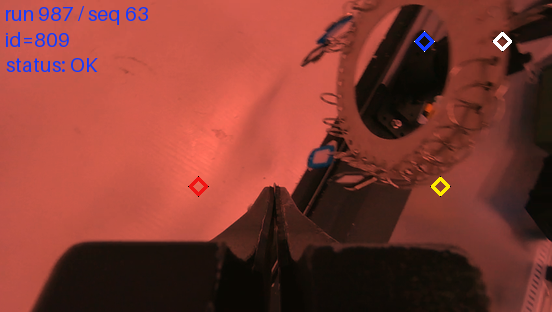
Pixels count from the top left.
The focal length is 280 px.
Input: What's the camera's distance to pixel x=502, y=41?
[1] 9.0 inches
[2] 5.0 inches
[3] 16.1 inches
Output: 2
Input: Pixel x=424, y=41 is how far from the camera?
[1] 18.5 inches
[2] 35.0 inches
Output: 1
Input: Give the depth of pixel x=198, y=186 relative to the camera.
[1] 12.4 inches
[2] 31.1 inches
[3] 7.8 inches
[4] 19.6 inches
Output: 1
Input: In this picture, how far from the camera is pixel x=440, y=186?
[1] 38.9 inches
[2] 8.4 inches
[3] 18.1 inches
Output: 3
